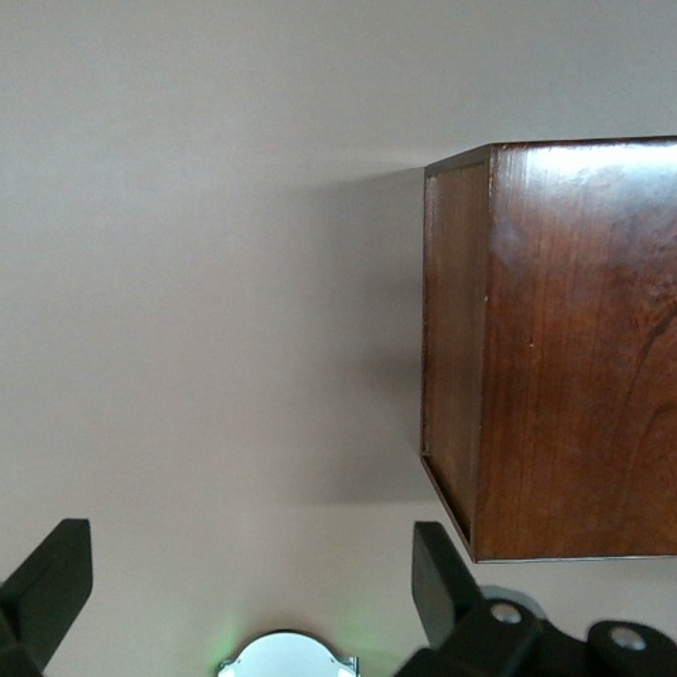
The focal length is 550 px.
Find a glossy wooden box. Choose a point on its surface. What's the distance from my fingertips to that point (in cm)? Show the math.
Where the fingertips would meet: pixel (251, 551), depth ≈ 16.4 cm
Glossy wooden box: pixel (578, 303), depth ≈ 41.8 cm
Forward = object depth - fingertip depth = 41.8 - 16.4 = 25.4 cm
Right of the fingertips ≈ 23.5 cm
Down from the fingertips ≈ -9.4 cm
Distance = sqrt(forward^2 + right^2 + down^2) = sqrt(25.4^2 + 23.5^2 + (-9.4)^2) = 35.9 cm
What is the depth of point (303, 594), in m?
0.724
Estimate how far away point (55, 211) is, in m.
0.620
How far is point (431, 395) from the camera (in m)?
0.612
